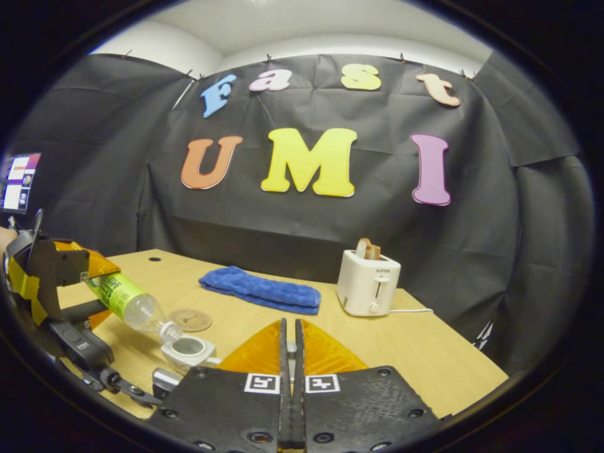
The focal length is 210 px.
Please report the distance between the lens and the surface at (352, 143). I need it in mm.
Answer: 684 millimeters
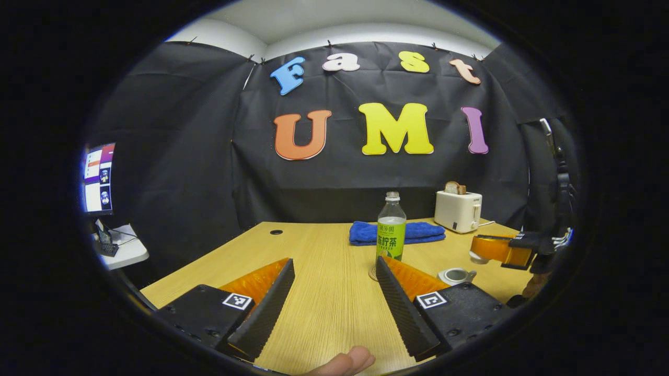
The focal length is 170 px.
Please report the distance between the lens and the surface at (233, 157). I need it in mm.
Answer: 810 millimeters
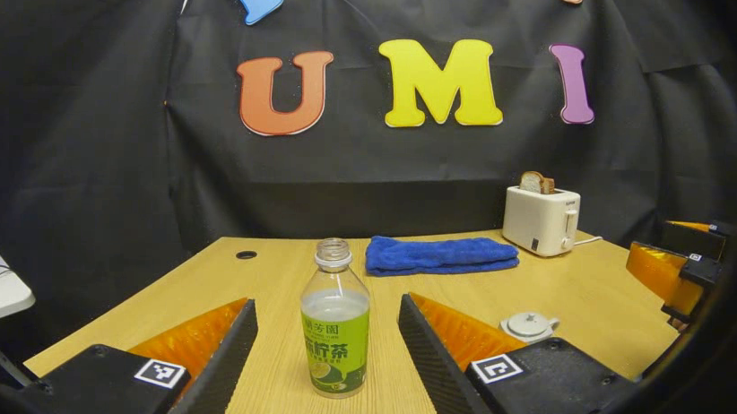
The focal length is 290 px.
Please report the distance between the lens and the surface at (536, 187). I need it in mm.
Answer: 694 millimeters
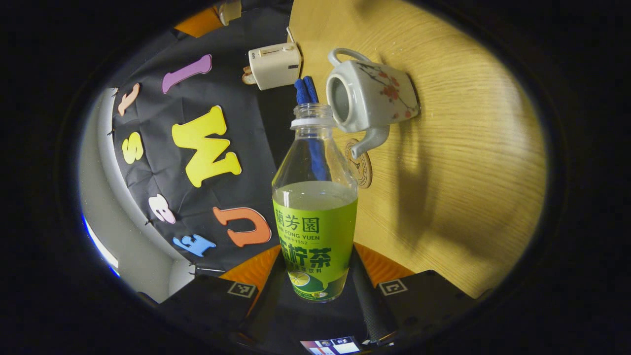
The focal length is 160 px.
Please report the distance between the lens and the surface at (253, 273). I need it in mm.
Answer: 82 millimeters
